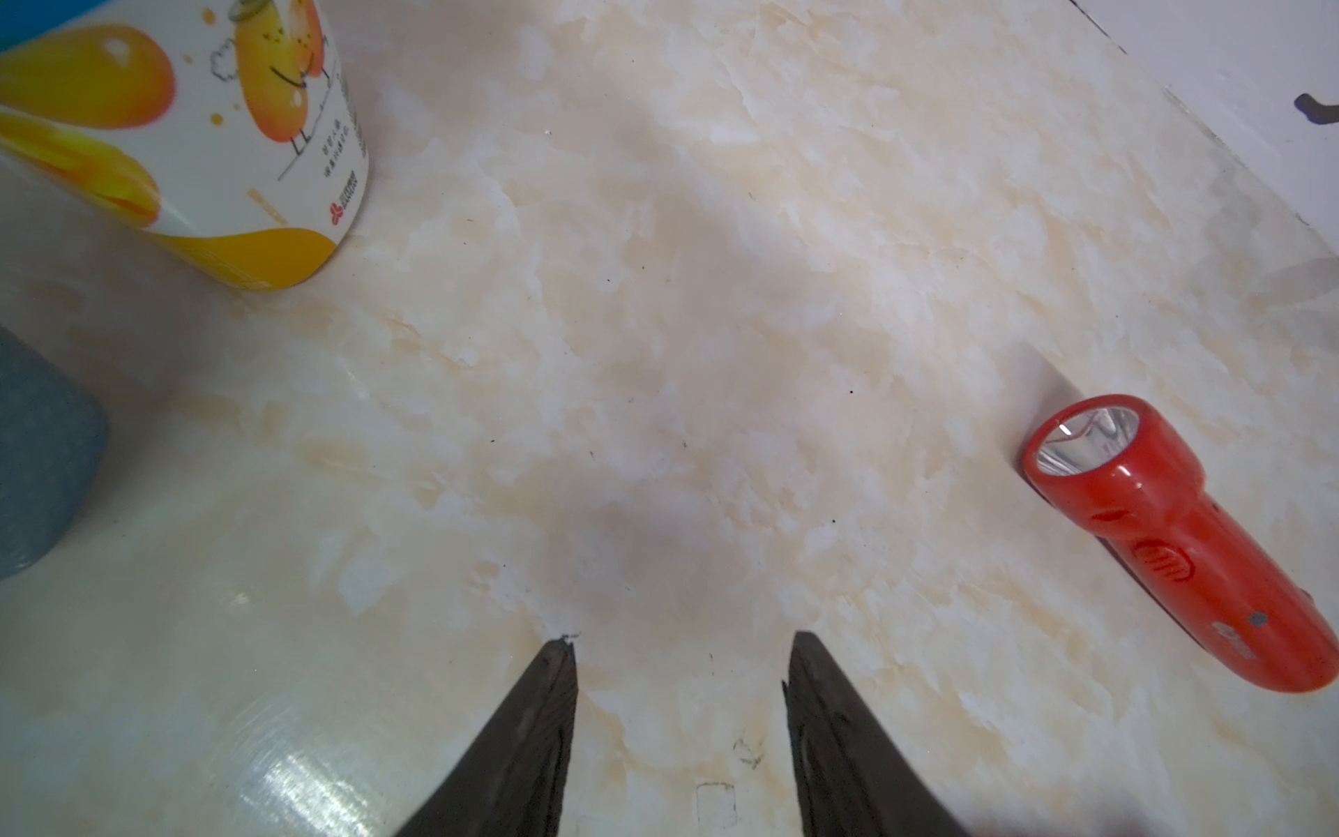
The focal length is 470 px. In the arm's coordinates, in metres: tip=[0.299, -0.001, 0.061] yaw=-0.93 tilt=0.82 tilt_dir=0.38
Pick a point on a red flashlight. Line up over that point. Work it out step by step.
Red flashlight: at (1109, 460)
Going straight down, the gripper lands at: (629, 634)
Offset right in the picture ≈ 0.160 m
Offset up in the picture ≈ 0.050 m
Picture right, in the arm's axes = (cos(yaw), sin(yaw)) = (cos(-0.93), sin(-0.93)) = (0.598, -0.802)
Picture up, in the arm's axes = (-sin(yaw), cos(yaw)) = (0.802, 0.598)
Move = offset right * picture right + offset up * picture up = 0.160 * (0.598, -0.802) + 0.050 * (0.802, 0.598) = (0.136, -0.098) m
New position = tip + move = (0.299, -0.001) + (0.136, -0.098) = (0.435, -0.099) m
Length of the move = sqrt(0.136^2 + (-0.098)^2) = 0.168 m
Already lined up (within 0.02 m)? 0.168 >= 0.02, so no
